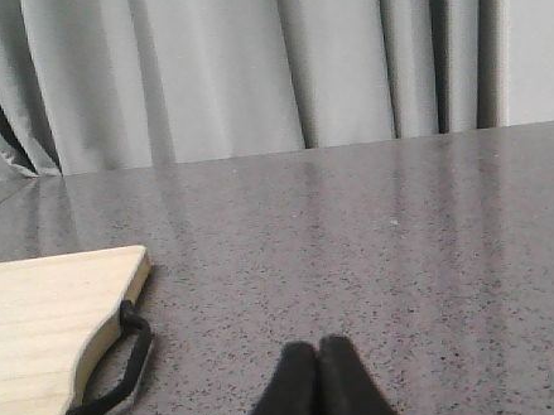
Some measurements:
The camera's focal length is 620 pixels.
Find the distance between pixel <83, 356> and the camera. Use m.
=> 0.32 m
For this photo, is pixel <56, 343> or the desk located at <483, 256> closer to the camera?
=> Pixel <56, 343>
What's the depth of pixel <81, 124> in this frame? Use m.
=> 0.75 m
Which of these is closer to the viewer: pixel <14, 20> or pixel <413, 314>?
=> Pixel <413, 314>
Checking: how far is the desk located at <483, 256> from pixel <14, 20>? Use m.
=> 0.58 m
